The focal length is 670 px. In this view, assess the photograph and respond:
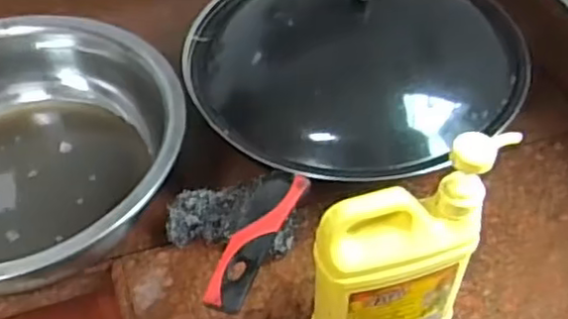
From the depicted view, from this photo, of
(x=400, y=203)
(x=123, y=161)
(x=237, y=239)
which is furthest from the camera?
(x=123, y=161)

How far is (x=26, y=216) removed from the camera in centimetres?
71.2

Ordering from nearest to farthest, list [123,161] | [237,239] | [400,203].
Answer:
[400,203] → [237,239] → [123,161]

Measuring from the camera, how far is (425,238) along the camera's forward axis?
49.5 centimetres

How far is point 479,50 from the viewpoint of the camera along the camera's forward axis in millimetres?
730

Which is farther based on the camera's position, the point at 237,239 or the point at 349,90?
the point at 349,90

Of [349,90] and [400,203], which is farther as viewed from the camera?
[349,90]

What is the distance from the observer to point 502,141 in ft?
1.566

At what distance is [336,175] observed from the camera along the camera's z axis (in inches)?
25.27

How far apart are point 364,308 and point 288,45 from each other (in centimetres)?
41.0

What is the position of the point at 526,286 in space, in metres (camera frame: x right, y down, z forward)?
(0.241, 0.128, 0.663)

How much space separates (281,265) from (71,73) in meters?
0.299

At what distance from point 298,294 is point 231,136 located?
173mm

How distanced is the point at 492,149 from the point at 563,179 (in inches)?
13.19

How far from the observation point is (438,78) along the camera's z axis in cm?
74.6

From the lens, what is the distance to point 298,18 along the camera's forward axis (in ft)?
2.750

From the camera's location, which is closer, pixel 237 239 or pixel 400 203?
pixel 400 203

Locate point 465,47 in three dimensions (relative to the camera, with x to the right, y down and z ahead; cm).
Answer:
(19.3, -11.7, 74.4)

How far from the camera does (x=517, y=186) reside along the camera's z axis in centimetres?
75.3

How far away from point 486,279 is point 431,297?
149 millimetres

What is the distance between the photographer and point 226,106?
718 millimetres

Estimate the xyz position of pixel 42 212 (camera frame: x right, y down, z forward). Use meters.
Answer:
(-0.264, 0.059, 0.713)

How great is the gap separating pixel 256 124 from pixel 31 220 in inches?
10.45
